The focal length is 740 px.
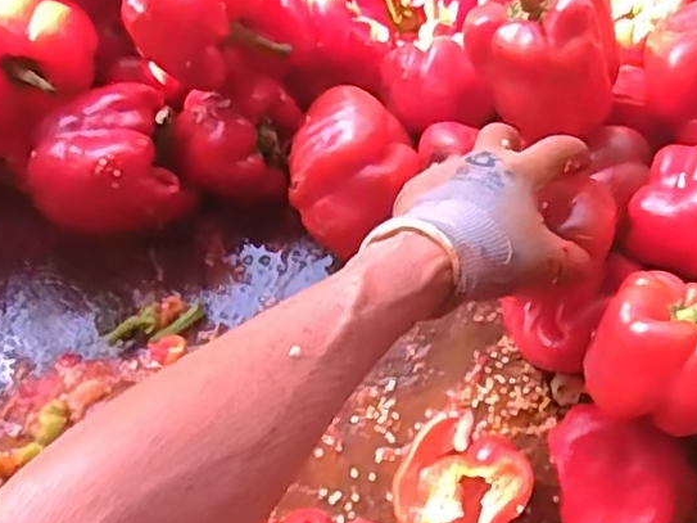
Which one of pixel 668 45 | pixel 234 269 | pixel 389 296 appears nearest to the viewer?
pixel 389 296

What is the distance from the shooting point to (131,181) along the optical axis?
53.3 centimetres

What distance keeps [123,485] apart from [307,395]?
74 mm

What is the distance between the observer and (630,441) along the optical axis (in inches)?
16.24

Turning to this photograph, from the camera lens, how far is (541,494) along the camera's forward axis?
1.570ft

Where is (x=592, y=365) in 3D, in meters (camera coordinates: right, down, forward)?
(0.137, 0.059, 0.402)

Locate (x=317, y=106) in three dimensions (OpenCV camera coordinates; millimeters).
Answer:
(-20, -112, 550)

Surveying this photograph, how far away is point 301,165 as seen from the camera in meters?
0.529

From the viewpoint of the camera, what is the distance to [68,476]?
0.235m

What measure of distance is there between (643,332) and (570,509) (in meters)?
0.121

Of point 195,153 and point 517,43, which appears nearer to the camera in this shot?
point 517,43

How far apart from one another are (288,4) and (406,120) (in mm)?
121

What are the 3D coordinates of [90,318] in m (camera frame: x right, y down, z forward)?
(-0.191, 0.043, 0.596)

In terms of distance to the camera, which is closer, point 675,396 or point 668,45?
point 675,396

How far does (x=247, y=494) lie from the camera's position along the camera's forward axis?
0.862 feet

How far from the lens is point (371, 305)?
1.024 ft

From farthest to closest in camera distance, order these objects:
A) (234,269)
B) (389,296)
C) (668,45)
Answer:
1. (234,269)
2. (668,45)
3. (389,296)

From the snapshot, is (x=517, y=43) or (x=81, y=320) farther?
(x=81, y=320)

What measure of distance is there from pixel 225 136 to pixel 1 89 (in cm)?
14.9

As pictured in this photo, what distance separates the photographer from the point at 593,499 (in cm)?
41.6

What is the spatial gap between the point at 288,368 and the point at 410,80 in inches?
12.43

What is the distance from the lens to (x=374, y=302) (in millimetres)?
314

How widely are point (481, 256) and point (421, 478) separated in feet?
0.658
